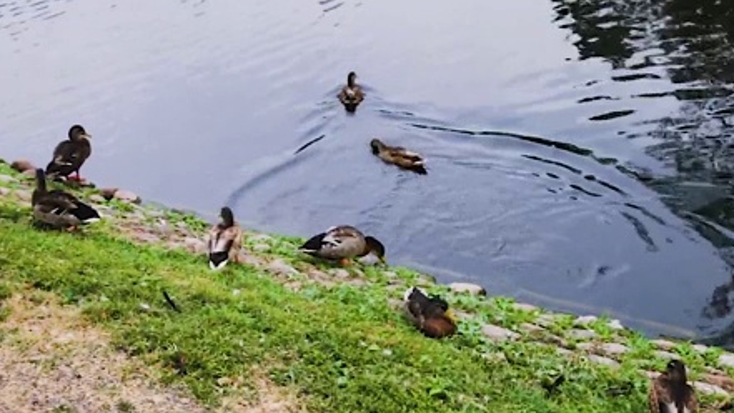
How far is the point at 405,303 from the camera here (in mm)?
9436

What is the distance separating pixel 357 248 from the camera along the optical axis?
11983 mm

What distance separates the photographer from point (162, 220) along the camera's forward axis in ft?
44.1

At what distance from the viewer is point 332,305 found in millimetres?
9159

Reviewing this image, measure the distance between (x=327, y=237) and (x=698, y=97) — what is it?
853 centimetres

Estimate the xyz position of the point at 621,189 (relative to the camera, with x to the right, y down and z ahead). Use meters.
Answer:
(3.96, -0.27, 14.47)

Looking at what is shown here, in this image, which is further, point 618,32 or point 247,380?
point 618,32

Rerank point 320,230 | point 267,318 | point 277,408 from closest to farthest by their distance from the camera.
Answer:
point 277,408
point 267,318
point 320,230

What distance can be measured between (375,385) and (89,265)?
135 inches

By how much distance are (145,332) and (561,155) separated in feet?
31.4

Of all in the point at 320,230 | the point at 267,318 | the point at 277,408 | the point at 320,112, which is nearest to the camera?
the point at 277,408

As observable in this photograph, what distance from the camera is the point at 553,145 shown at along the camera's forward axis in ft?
52.8

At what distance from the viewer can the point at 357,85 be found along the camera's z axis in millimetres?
19749

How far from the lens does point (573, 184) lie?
14846mm

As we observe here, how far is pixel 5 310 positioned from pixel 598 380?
5262 mm

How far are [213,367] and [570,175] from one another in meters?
9.05

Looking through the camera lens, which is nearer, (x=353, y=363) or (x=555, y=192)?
(x=353, y=363)

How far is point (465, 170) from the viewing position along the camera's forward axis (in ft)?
52.2

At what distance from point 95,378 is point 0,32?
21.9 meters

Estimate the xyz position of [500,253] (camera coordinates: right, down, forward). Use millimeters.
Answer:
(1921, 685, 13428)

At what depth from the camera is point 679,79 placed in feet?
58.3

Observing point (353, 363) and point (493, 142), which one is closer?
point (353, 363)

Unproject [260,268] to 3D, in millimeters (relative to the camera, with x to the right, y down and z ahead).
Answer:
(-1226, 719, 10727)
